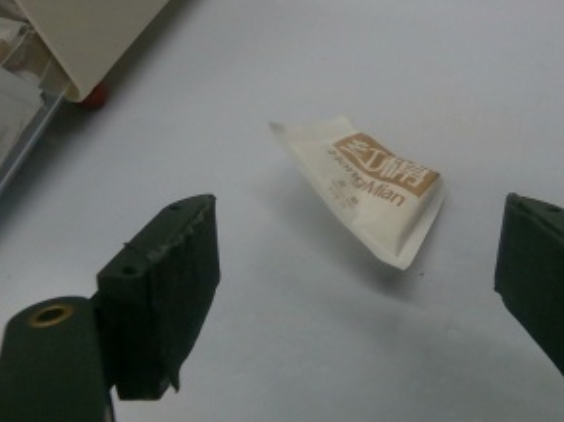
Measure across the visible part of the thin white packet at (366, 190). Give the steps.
Physical size: about 6.4 cm
Opposite edges: (276, 137), (428, 227)
Apparent size = sqrt((428 - 276)^2 + (227 - 137)^2) = 177 px
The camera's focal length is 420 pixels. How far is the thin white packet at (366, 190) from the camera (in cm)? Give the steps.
Depth = focal length * physical size / apparent size = 420 * 6.4 / 177 = 15.2 cm
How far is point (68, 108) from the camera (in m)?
0.21
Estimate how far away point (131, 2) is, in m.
0.20
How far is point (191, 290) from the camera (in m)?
0.08
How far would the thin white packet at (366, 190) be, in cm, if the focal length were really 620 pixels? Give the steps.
Depth = focal length * physical size / apparent size = 620 * 6.4 / 177 = 22.4 cm
